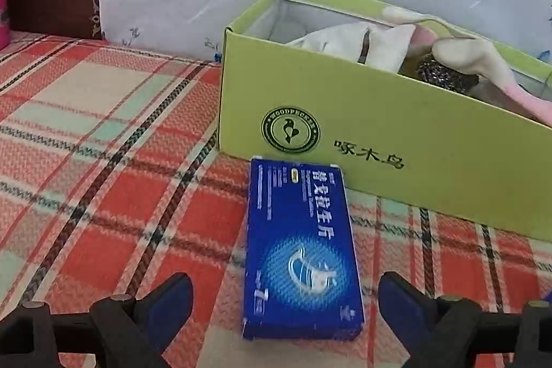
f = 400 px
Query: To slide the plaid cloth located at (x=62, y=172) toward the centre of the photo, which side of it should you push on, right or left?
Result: Left
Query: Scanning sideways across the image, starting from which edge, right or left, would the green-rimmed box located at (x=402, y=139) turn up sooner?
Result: Right
